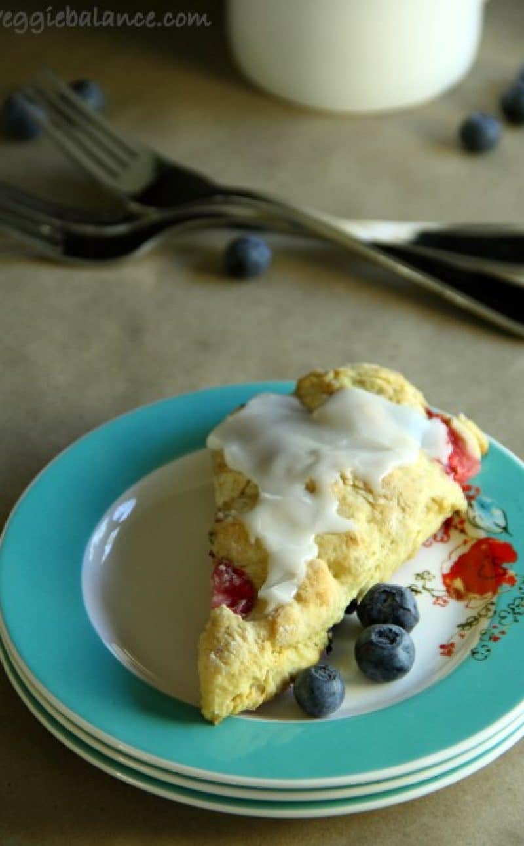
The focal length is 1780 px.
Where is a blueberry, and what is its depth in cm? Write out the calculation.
Pixel: (384, 652)
Opposite edges: (356, 640), (412, 664)
Size in the image = sqrt((412 - 356)^2 + (664 - 640)^2) = 61 px
Real size ≈ 1.3 cm
Distance from the camera = focal length * real size / size in the image = 1780 * 1.3 / 61 = 37.9 cm
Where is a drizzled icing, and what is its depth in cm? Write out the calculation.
Pixel: (314, 467)
Opposite edges: (246, 525), (393, 403)
Size in the image = sqrt((393 - 246)^2 + (525 - 403)^2) = 191 px
Real size ≈ 4.6 cm
Distance from the camera = focal length * real size / size in the image = 1780 * 4.6 / 191 = 42.9 cm
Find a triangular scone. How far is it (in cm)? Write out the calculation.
Pixel: (338, 563)
Opposite edges: (203, 715), (427, 405)
Size in the image = sqrt((427 - 203)^2 + (715 - 405)^2) = 382 px
Real size ≈ 8.7 cm
Distance from the camera = focal length * real size / size in the image = 1780 * 8.7 / 382 = 40.5 cm
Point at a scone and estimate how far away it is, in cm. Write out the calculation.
Pixel: (318, 519)
Opposite edges: (203, 714), (407, 381)
Size in the image = sqrt((407 - 203)^2 + (714 - 381)^2) = 391 px
Real size ≈ 9.1 cm
Distance from the camera = focal length * real size / size in the image = 1780 * 9.1 / 391 = 41.4 cm
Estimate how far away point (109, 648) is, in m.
0.396
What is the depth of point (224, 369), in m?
0.536
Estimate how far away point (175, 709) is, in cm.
37.9
